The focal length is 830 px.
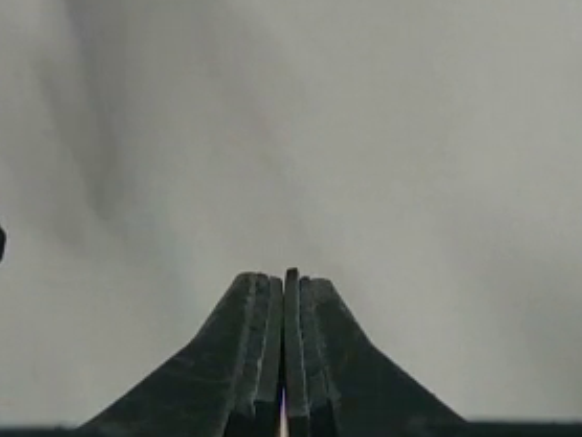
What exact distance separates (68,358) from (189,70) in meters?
0.142

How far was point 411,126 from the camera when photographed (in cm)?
25.1

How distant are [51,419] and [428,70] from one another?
0.772 feet

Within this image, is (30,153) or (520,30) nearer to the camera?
(520,30)

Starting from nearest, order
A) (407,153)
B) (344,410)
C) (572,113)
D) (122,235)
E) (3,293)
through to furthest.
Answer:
(344,410) → (572,113) → (407,153) → (122,235) → (3,293)

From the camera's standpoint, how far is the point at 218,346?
104 millimetres

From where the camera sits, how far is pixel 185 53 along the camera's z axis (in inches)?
11.67

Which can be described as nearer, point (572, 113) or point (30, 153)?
point (572, 113)

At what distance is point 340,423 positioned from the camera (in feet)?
0.259

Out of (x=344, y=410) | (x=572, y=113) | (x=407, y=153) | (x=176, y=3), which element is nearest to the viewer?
(x=344, y=410)

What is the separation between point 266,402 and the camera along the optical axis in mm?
88

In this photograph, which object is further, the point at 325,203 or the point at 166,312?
the point at 166,312

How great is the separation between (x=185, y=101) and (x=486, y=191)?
11.7 centimetres

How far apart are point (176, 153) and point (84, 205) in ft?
0.186

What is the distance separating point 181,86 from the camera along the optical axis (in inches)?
11.82

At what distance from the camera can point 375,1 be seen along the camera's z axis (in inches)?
9.90

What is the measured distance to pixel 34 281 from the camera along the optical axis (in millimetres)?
366

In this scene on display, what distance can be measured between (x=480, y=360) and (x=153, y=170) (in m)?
0.140

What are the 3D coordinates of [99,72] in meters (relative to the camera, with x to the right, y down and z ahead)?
(-0.075, -0.057, 0.324)

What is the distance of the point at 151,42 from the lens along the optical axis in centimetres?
30.5

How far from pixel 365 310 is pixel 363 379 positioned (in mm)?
178

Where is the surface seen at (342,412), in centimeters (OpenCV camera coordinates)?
(0.5, 1.9, 8.3)

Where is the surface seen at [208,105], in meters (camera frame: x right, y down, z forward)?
(-0.029, -0.040, 0.294)
